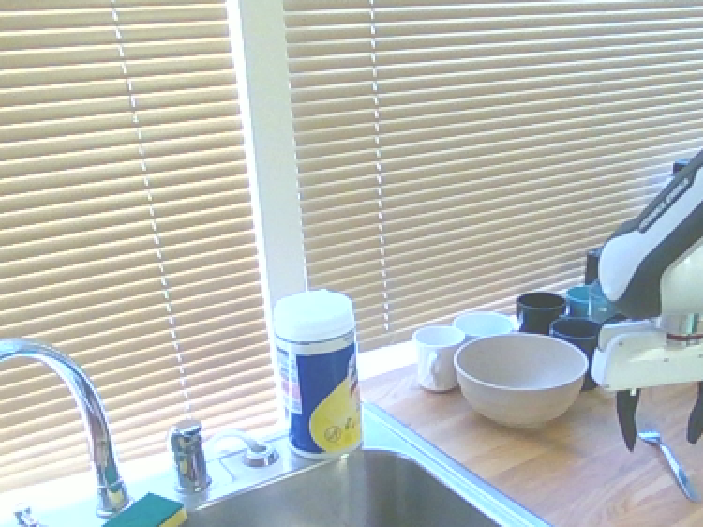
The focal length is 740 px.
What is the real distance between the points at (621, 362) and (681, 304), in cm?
15.5
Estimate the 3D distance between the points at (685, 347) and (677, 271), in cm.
20.2
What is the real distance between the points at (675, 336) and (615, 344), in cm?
6.9
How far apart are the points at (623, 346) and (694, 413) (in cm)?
16.5
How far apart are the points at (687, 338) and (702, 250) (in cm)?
17.3
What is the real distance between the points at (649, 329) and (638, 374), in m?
0.056
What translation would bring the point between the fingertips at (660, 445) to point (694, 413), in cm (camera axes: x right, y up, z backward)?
3.8, 4.2, 1.2
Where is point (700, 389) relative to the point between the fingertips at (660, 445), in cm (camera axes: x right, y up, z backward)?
3.6, 7.4, 3.0
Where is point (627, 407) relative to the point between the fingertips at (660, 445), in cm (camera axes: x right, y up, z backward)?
-5.9, 5.2, 4.4
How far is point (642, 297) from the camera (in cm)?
71.3
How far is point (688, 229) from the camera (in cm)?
62.3
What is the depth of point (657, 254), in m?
0.667
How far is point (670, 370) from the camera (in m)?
0.880
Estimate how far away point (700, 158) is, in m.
0.604
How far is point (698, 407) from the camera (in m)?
0.925
